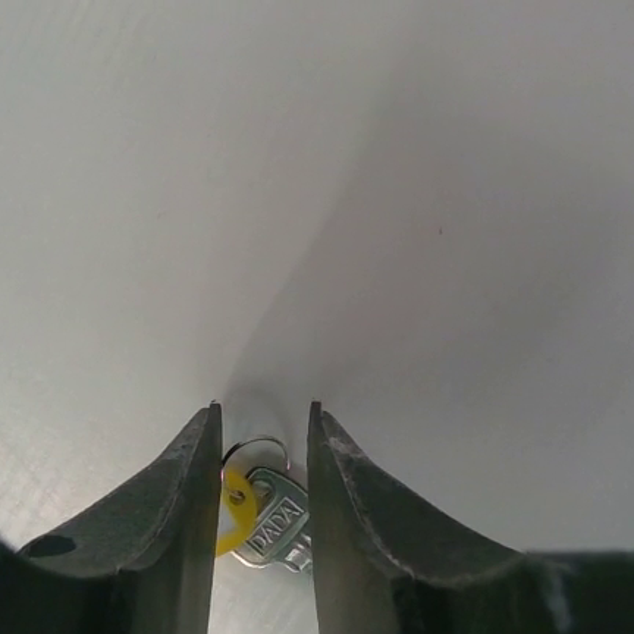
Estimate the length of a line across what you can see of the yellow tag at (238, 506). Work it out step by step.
Physical size ≈ 1.8 cm
Edges: (235, 546), (241, 474)
Apparent size = √((241 - 235)² + (546 - 474)²) = 72 px
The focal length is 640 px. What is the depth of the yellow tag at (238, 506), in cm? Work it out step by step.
Distance = focal length × physical size / apparent size = 640 × 1.8 / 72 = 16.0 cm
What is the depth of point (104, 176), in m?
0.16
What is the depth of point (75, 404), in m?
0.16
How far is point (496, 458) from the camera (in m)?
0.16
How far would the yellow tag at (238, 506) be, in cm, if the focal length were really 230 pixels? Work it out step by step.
Distance = focal length × physical size / apparent size = 230 × 1.8 / 72 = 5.8 cm
